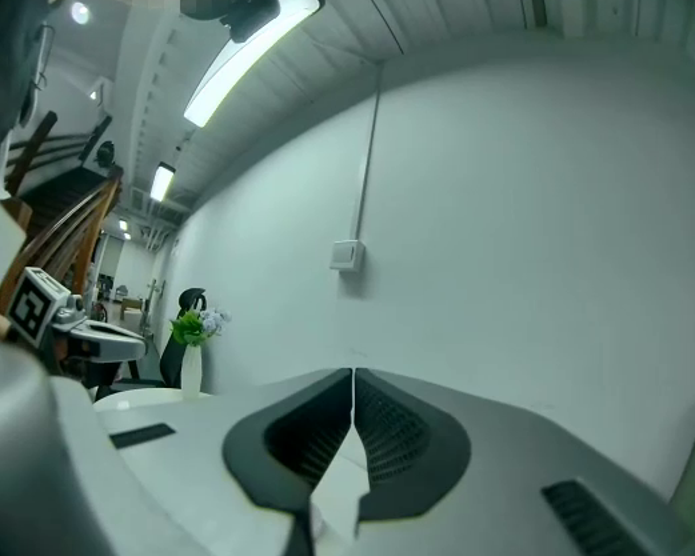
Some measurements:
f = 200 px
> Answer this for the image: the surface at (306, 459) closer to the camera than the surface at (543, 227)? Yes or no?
yes
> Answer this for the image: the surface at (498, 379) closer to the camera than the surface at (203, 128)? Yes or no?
yes
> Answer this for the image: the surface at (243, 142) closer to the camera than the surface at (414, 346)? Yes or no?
no
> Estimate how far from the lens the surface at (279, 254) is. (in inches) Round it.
~34 in
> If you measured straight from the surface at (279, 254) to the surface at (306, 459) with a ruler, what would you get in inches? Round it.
~34 in
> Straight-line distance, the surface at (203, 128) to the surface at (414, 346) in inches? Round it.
~100 in
